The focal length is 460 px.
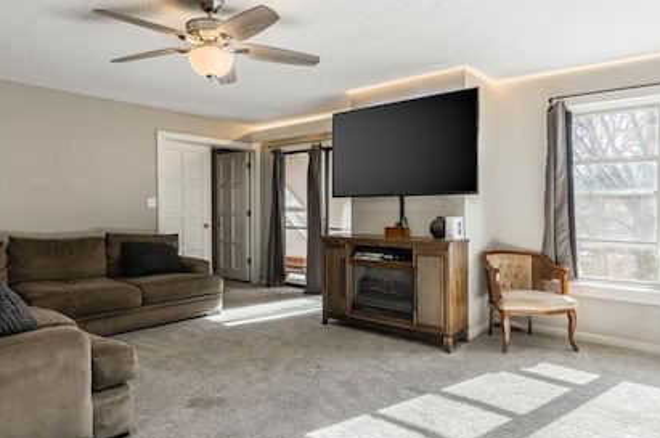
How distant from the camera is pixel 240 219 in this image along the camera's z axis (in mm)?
7093

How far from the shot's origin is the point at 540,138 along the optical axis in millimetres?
4315

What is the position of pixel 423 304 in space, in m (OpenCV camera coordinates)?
(0.79, 0.73, 3.94)

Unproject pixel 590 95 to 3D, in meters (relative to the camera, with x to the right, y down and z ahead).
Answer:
(2.26, -1.08, 4.02)

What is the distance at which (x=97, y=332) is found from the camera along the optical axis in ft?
13.1

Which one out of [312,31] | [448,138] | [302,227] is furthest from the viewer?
[302,227]

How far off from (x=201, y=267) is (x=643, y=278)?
168 inches

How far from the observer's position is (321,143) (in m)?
6.16

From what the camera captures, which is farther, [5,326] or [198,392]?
[198,392]

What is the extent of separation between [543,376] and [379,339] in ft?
4.52

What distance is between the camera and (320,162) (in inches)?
242

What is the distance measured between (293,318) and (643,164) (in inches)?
139

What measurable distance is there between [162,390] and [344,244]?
7.09 ft

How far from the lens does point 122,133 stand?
17.3 feet

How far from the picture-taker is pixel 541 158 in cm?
431

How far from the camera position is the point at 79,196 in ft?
16.1

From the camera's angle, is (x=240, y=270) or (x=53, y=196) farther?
(x=240, y=270)

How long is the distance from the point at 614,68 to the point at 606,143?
641 mm

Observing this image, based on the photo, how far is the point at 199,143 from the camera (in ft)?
20.5

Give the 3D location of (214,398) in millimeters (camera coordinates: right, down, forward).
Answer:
(-714, 1103, 2804)

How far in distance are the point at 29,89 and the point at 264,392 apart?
12.8 ft

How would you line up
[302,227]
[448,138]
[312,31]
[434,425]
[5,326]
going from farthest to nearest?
[302,227] → [448,138] → [312,31] → [434,425] → [5,326]
